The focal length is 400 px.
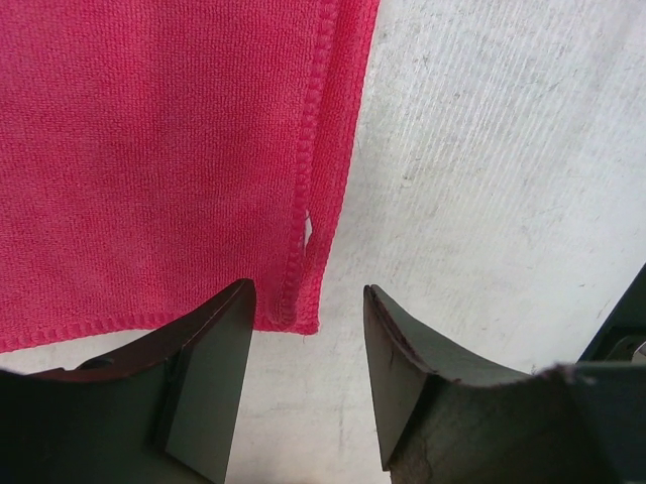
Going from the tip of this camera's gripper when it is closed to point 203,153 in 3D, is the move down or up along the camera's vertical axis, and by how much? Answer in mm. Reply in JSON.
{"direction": "up", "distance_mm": 49}

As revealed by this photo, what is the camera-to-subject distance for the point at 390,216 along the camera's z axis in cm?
17.5

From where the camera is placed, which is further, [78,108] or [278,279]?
[278,279]

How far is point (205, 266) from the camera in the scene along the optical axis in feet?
0.519

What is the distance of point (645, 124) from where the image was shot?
7.38 inches

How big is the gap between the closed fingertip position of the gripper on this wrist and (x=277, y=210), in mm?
33

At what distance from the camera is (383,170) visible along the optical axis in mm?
163

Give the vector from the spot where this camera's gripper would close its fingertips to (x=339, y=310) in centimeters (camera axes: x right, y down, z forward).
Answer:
(1.4, 1.4, 4.6)

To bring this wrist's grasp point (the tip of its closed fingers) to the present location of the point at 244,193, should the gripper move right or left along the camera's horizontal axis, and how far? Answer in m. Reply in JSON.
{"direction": "left", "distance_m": 0.023}

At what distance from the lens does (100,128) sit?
0.410 ft

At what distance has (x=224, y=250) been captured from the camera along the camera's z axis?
0.156m

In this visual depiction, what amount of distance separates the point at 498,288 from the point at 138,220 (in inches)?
7.23

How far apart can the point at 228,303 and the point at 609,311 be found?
26.1cm

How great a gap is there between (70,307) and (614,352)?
0.333 meters

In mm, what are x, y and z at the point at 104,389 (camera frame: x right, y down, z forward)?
(-28, 18, 50)

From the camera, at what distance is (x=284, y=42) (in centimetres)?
12.6

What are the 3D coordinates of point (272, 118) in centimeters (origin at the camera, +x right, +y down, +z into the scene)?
(-1.7, -4.4, 13.7)

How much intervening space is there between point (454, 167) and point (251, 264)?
0.096m

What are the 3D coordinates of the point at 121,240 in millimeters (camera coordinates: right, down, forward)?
(-73, -2, 144)

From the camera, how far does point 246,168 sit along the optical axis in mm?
143

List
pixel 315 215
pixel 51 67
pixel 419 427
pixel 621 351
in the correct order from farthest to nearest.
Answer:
1. pixel 621 351
2. pixel 315 215
3. pixel 51 67
4. pixel 419 427

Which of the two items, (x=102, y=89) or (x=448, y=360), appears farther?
(x=102, y=89)

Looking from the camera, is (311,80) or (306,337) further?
(306,337)

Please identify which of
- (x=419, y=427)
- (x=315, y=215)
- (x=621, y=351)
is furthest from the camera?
(x=621, y=351)

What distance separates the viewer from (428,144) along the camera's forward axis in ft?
0.533

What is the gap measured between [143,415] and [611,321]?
0.306m

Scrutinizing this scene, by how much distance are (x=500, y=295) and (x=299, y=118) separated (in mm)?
156
